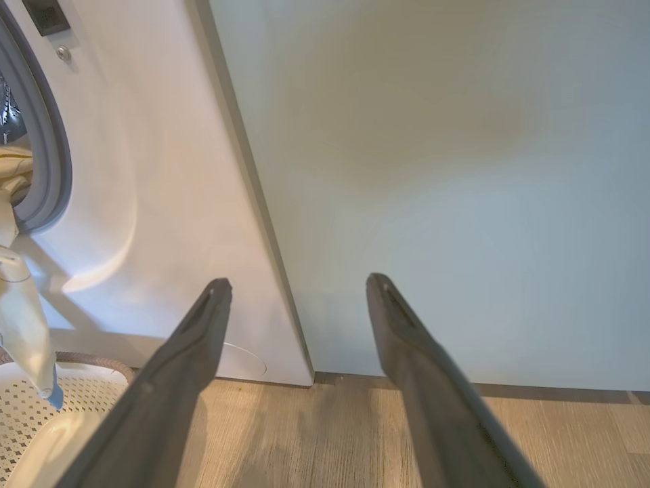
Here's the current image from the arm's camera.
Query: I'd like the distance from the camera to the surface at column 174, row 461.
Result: Around 6.3 cm.
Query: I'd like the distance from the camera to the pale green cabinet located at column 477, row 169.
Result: Around 20.4 cm.
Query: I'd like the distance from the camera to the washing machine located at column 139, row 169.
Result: Around 22.9 cm.
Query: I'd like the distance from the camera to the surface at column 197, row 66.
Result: Around 17.7 cm.
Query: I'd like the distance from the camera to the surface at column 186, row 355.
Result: Around 7.4 cm.
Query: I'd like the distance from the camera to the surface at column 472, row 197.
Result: Around 21.8 cm.
